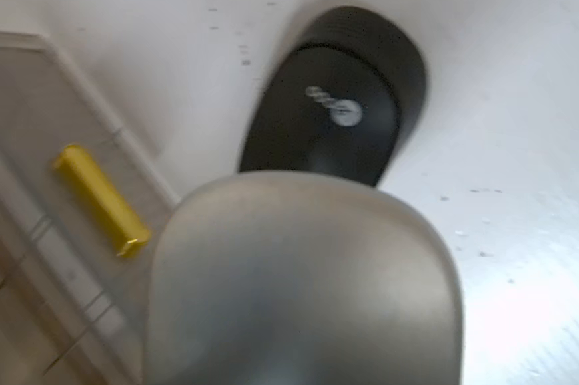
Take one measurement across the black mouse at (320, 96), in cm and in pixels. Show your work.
Real size: about 5.6 cm
Edge pixels: (272, 76), (408, 135)
Apparent size = sqrt((408 - 272)^2 + (135 - 76)^2) = 148 px
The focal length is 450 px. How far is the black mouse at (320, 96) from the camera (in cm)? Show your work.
Depth = focal length * real size / apparent size = 450 * 5.6 / 148 = 17.0 cm
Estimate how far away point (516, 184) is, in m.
0.174
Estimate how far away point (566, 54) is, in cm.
16.2
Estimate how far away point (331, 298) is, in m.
0.077
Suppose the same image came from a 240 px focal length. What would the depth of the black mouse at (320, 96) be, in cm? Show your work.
Depth = focal length * real size / apparent size = 240 * 5.6 / 148 = 9.1 cm
